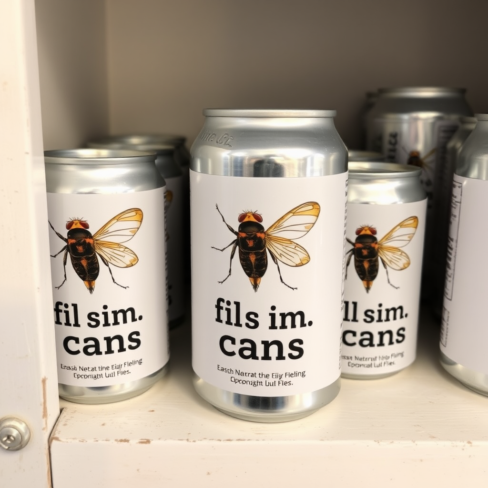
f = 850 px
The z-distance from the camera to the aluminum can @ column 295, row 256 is 34.1 cm.
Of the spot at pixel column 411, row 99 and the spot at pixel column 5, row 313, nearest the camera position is the spot at pixel column 5, row 313.
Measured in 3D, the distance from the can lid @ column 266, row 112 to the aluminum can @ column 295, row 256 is 5.8 cm.
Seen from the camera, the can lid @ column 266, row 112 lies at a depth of 33.1 cm.
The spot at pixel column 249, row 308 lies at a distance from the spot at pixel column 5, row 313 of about 9.7 cm.
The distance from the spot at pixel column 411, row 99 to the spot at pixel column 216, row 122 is 14.0 cm.
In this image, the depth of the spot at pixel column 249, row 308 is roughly 34.6 cm.
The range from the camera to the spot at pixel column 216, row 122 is 34.2 cm.
